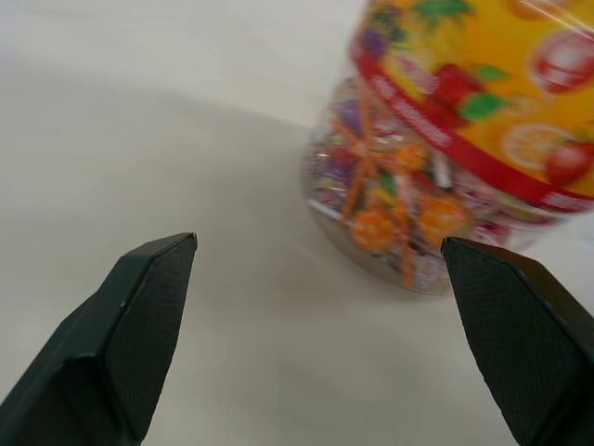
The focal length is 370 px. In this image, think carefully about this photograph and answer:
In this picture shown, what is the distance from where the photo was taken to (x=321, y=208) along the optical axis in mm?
179

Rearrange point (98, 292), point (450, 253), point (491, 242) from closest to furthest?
point (98, 292), point (450, 253), point (491, 242)

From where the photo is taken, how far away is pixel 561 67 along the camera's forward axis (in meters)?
0.09

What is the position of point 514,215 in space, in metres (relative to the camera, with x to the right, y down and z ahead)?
(0.079, -0.004, 0.130)

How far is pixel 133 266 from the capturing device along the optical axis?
72 mm

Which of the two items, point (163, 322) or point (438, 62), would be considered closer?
point (163, 322)

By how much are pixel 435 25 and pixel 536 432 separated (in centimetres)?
10.2

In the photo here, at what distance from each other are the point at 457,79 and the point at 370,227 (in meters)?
0.07

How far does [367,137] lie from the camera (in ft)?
0.48

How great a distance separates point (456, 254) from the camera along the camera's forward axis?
9.7 centimetres

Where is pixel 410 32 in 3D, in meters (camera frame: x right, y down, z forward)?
(0.036, -0.059, 0.111)

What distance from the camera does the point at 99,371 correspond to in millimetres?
57

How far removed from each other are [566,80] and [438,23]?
0.04 meters

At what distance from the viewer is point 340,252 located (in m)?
0.19

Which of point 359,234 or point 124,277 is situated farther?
point 359,234

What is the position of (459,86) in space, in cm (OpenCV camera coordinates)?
(4.9, -4.1, 10.7)

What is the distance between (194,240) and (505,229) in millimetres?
115

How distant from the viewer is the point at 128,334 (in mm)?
63

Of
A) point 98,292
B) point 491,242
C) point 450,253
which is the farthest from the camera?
point 491,242

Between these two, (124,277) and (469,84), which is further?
(469,84)

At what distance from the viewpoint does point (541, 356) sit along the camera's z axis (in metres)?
0.06

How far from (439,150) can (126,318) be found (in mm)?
107
